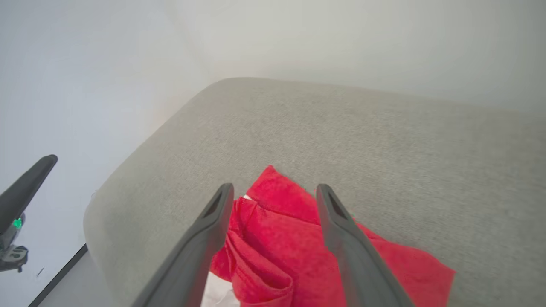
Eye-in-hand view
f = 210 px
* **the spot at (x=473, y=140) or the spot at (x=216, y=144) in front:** the spot at (x=473, y=140)
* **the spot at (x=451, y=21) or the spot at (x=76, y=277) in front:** the spot at (x=451, y=21)
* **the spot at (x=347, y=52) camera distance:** 20.2 inches
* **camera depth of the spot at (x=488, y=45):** 13.7 inches
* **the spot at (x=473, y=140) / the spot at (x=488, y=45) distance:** 9.5 inches
